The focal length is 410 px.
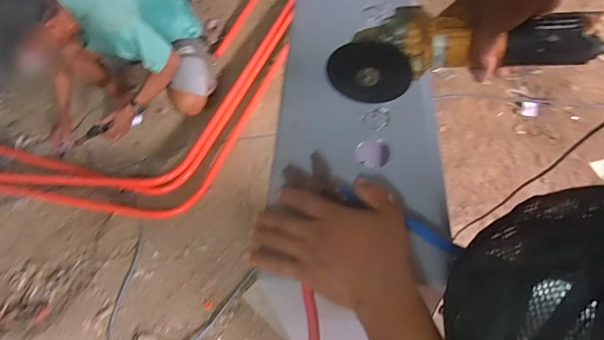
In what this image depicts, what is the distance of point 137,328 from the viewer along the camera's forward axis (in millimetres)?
1418

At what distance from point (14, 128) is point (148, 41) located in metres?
1.186

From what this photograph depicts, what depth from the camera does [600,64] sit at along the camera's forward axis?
2.031m

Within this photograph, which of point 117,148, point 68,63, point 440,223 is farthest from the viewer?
point 117,148

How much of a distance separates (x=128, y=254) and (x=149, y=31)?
0.863 meters

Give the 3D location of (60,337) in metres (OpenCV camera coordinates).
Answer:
(-0.842, 0.587, 1.439)

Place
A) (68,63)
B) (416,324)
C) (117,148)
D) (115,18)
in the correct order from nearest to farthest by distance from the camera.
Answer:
(416,324)
(115,18)
(68,63)
(117,148)

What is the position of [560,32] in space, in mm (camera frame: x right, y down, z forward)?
(278, -148, 442)

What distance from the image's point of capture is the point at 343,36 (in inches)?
27.10

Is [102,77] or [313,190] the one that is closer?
[313,190]

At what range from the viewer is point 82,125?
2.067 meters

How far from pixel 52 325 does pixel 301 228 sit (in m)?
1.458

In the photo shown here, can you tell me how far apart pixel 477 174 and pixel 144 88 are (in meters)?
1.391

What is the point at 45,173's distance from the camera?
1900 mm

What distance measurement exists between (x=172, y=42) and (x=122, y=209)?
73.5cm

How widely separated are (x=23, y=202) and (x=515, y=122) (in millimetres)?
2249

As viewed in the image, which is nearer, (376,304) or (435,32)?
(376,304)

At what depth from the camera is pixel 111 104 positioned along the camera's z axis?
84.58 inches

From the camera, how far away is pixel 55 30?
1563mm

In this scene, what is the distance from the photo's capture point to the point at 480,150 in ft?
5.889

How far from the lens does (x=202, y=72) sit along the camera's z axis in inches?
73.25

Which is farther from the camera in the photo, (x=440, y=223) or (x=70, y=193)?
(x=70, y=193)

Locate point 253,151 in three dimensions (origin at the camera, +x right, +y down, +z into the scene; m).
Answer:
(-0.211, -0.080, 1.819)
